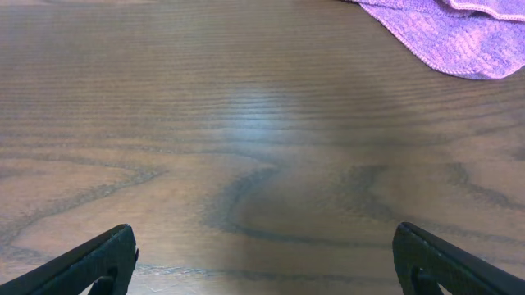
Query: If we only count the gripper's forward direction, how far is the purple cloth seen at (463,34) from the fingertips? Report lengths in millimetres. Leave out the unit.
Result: 182
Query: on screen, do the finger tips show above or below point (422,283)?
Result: Above
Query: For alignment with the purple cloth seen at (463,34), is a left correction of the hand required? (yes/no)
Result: No
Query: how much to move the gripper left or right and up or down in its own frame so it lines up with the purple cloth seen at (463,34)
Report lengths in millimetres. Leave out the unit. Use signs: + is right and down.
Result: 178, -65
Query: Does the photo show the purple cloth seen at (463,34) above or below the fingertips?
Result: Above
